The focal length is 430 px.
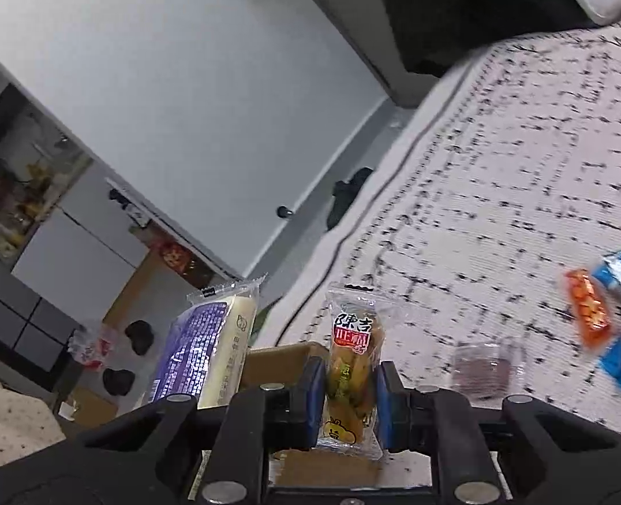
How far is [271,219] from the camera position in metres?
1.474

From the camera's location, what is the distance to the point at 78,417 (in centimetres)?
155.0

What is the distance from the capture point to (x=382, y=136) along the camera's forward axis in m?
1.575

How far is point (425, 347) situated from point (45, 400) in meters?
3.106

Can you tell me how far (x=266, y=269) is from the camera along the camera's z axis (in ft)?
4.831

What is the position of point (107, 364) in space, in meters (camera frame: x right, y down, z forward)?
(-1.085, 0.578, 2.043)

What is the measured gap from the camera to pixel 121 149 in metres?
1.183

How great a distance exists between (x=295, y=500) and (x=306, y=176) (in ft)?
4.868

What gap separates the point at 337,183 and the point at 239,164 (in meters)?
0.329

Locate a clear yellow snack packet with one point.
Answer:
(352,375)

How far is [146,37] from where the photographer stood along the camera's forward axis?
114.0cm

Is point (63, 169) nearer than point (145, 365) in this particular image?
No

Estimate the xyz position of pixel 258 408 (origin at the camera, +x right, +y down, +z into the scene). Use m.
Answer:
(-0.011, 0.032, 0.086)

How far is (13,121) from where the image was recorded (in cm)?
221.4

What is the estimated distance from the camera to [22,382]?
8.011ft

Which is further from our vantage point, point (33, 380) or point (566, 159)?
point (33, 380)

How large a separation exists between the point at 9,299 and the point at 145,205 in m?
1.945
